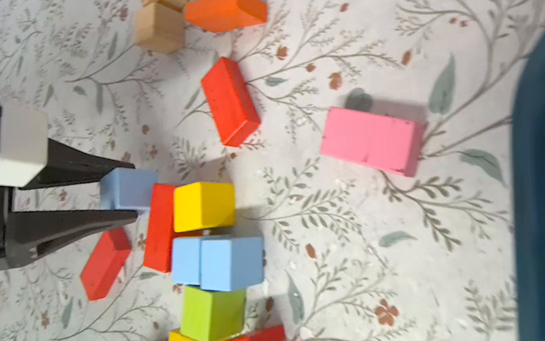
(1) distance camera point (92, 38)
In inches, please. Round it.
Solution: around 20 inches
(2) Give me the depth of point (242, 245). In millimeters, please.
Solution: around 279 millimeters
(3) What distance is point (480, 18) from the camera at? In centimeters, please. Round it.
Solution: around 19 centimeters
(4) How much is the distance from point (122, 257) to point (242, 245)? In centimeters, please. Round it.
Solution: around 17 centimeters
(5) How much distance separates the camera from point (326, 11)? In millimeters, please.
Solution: around 268 millimeters
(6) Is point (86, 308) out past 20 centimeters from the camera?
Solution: yes
